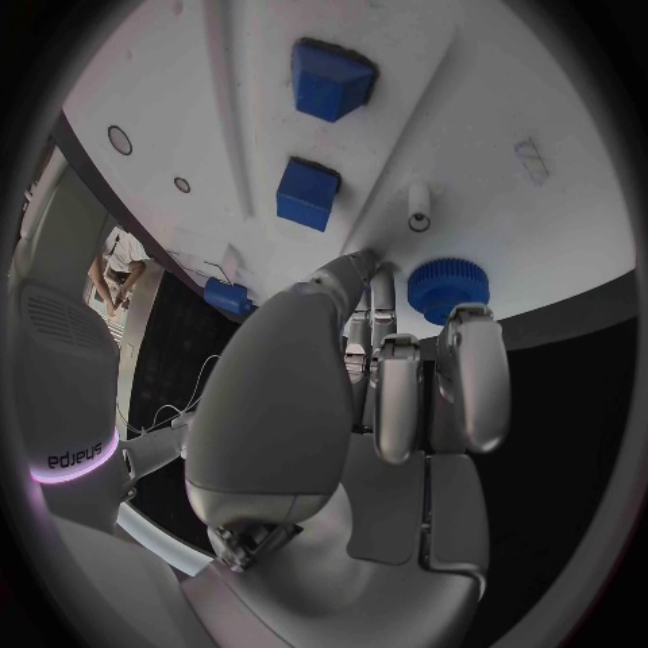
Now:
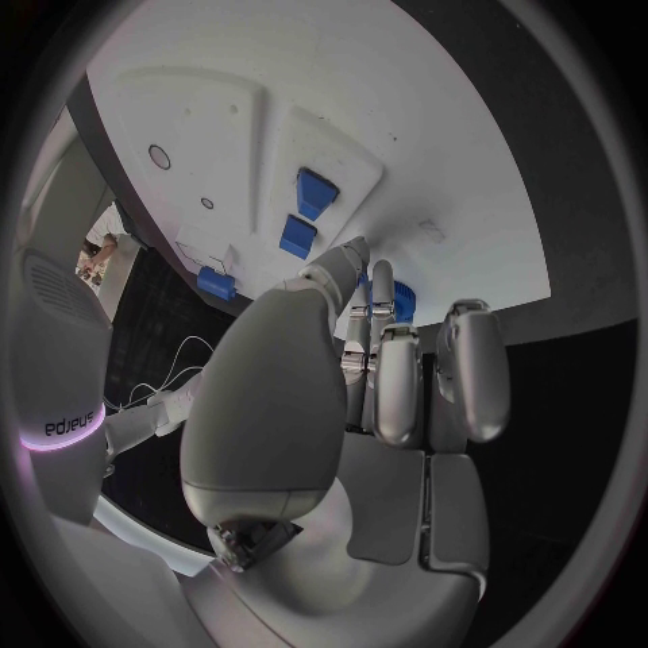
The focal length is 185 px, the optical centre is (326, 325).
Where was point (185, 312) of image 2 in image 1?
[211, 329]
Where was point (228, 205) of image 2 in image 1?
[206, 178]
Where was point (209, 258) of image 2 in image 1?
[206, 264]
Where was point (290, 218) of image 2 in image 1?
[293, 162]
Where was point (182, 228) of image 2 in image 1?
[172, 233]
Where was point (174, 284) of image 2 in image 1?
[199, 302]
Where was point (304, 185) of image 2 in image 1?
[303, 59]
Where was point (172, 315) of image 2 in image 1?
[198, 333]
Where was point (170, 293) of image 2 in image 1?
[195, 312]
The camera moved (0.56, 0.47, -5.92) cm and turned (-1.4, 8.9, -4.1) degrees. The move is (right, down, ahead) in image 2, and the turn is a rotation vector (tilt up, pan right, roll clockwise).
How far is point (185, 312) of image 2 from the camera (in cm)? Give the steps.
In image 1: (211, 329)
Lens distortion: too large to triangulate
Depth by eye ≈ 132.2 cm
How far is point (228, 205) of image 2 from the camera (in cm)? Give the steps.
In image 1: (206, 178)
Lens distortion: too large to triangulate
Depth by eye ≈ 12.2 cm
